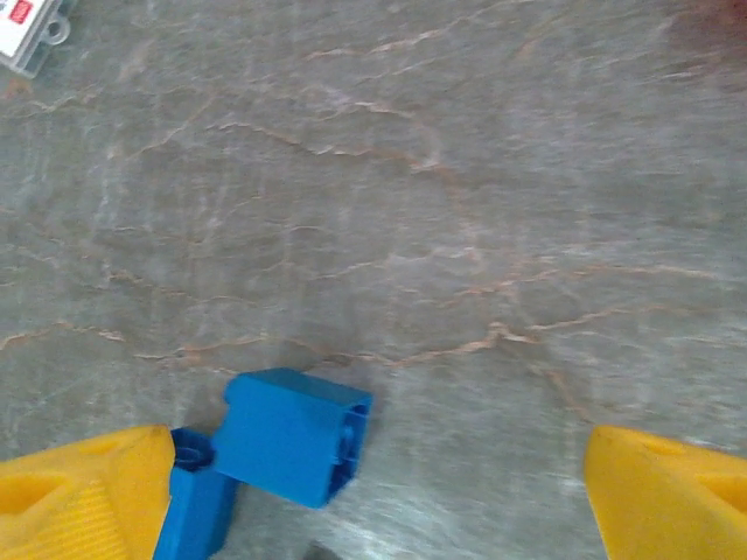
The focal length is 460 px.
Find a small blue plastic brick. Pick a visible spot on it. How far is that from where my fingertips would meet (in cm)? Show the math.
Where the fingertips would meet: pixel (380, 447), depth ≈ 9.3 cm
Small blue plastic brick: pixel (288, 438), depth ≈ 14.0 cm
Forward = object depth - fingertip depth = 14.0 - 9.3 = 4.7 cm
Right of the fingertips ≈ -2.8 cm
Down from the fingertips ≈ 1.5 cm
Distance = √(forward² + right² + down²) = √(4.7² + (-2.8)² + 1.5²) = 5.7 cm
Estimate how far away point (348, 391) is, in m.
0.161
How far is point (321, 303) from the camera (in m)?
0.176
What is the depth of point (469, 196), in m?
0.166
